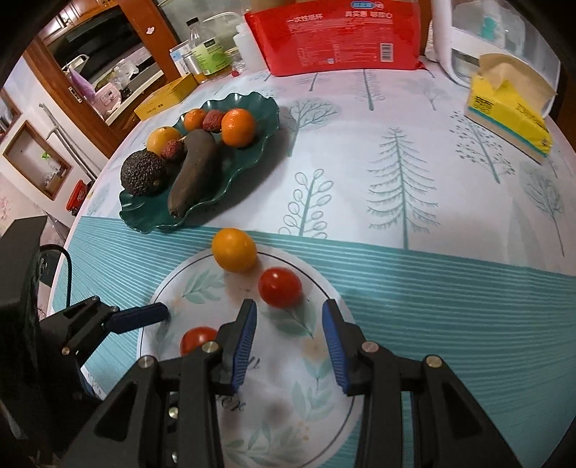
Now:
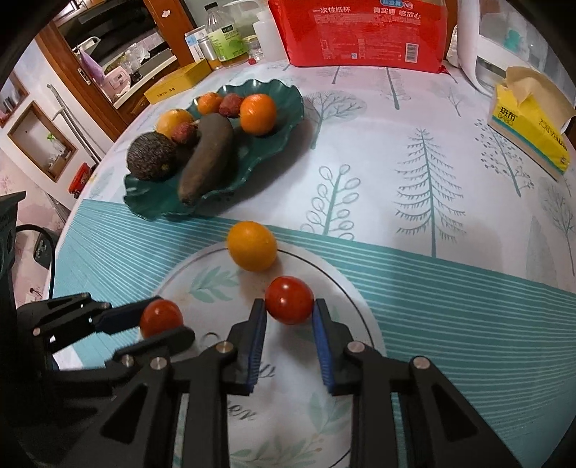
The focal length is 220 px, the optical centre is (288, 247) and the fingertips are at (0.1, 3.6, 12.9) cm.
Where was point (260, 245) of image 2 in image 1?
[240, 249]
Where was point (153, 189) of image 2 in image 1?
[146, 204]
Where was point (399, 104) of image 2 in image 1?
[374, 105]
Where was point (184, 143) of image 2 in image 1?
[173, 159]
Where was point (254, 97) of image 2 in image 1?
[233, 112]
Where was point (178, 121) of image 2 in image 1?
[166, 138]
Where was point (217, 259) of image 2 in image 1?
[206, 264]
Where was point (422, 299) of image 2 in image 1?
[395, 290]
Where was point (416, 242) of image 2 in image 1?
[387, 236]
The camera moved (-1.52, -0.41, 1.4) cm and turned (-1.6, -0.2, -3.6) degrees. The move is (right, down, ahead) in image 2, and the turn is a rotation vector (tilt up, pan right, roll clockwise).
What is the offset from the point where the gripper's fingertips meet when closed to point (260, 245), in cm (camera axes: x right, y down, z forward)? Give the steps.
In image 1: (240, 249)
Lens distortion: small
Without the rotation = (240, 249) rotated by (1.6, 0.2, 3.6) degrees = (241, 240)
Shift in x = 241 - 260 = -19 px
Pixels from centre = 241 - 288 = -47 px
Depth = (focal length * move right - pixels from centre * move ahead) / shift = (220 * (-1.52) - (-47) * 1.4) / (-19) = (-334.4 - (-65.8)) / (-19) = -268.6 / (-19) = 14.1 cm
Right of the camera = (x - centre x) * depth / focal length = (260 - 288) * 14.1 / 220 = -1.8 cm
Down from the camera = (y - centre y) * depth / focal length = (245 - 247) * 14.1 / 220 = -0.1 cm
From the fingertips = (right, down, depth) - fingertips = (-1.8, -0.1, 14.1) - (0.1, 3.6, 12.9) = (-1.9, -3.7, 1.2) cm
Is that point where the fingertips would close? no
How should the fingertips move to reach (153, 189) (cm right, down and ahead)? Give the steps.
In image 1: (146, 204)
Lens distortion: too large to triangulate
Depth ≈ 21.9 cm
Right of the camera ≈ -16.0 cm
Down from the camera ≈ -6.9 cm
From the fingertips = (right, down, depth) - fingertips = (-16.0, -6.9, 21.9) - (0.1, 3.6, 12.9) = (-16.1, -10.5, 9.0) cm
Is that point where the fingertips would close? no
